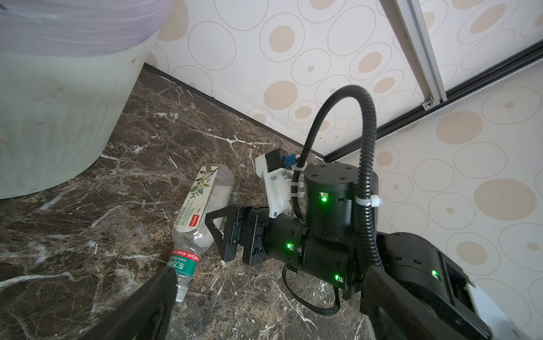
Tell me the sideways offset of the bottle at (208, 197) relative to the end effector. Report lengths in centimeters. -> Estimate: 9.9 cm left.
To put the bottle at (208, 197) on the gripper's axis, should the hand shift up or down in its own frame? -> The gripper should go down.
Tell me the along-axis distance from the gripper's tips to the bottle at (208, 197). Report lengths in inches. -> About 8.1 in, forward only.
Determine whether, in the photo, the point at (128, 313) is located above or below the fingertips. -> In the photo, the point at (128, 313) is below the fingertips.
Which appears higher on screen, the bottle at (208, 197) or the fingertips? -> In the photo, the bottle at (208, 197) appears higher than the fingertips.
